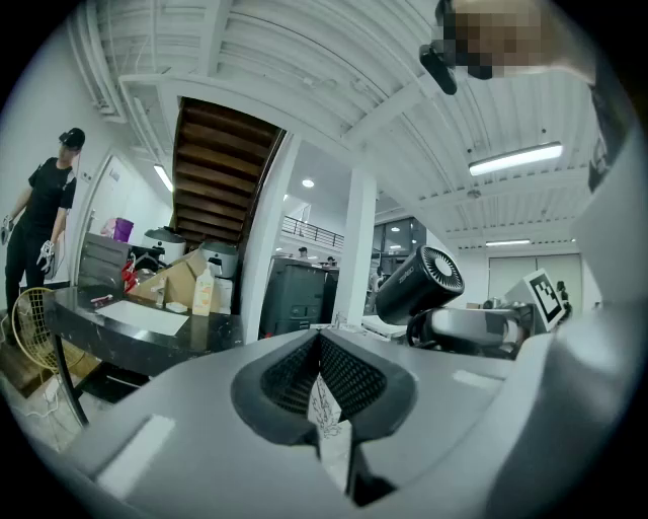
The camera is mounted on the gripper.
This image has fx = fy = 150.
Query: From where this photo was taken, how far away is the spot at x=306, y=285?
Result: It's 59.0in away.
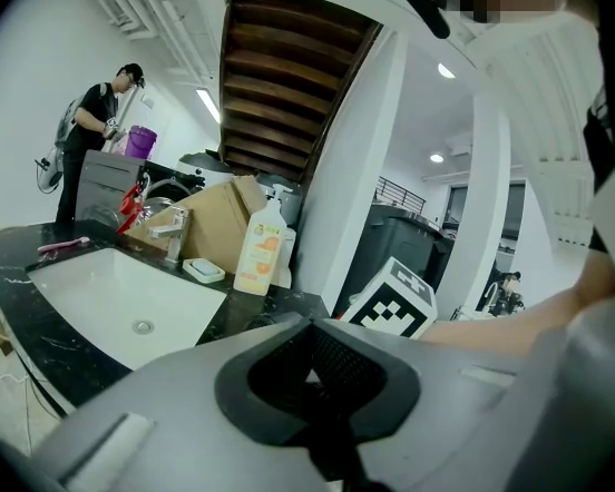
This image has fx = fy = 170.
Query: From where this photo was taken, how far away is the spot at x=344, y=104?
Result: It's 64.2in away.
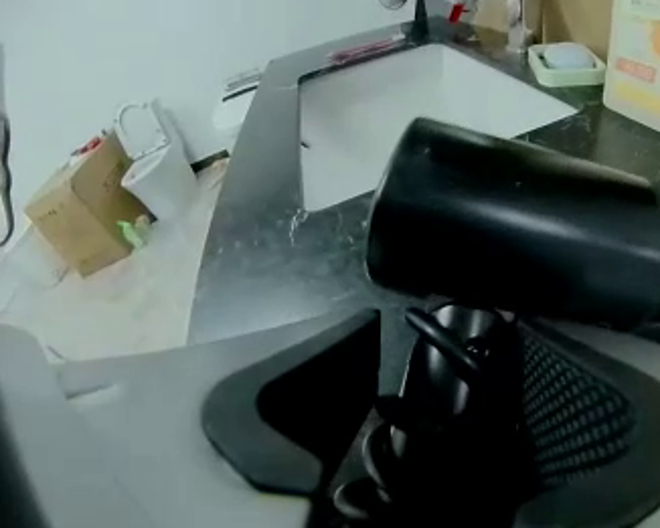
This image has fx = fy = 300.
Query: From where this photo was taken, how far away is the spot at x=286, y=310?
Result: It's 8.1in away.
